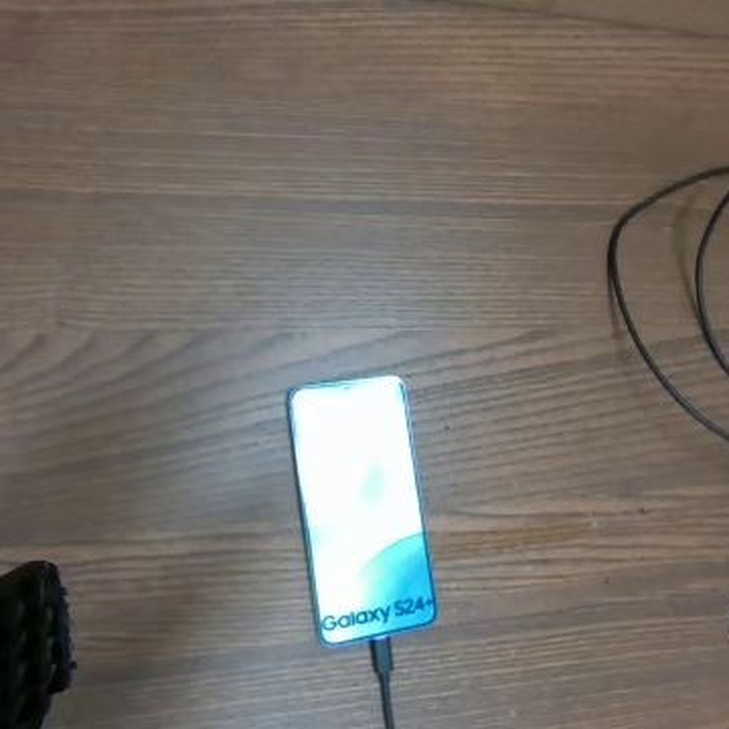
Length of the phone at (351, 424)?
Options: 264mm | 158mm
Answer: 158mm
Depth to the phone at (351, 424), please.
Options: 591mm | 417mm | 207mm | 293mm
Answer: 417mm
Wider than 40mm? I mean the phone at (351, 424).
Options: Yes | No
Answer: Yes
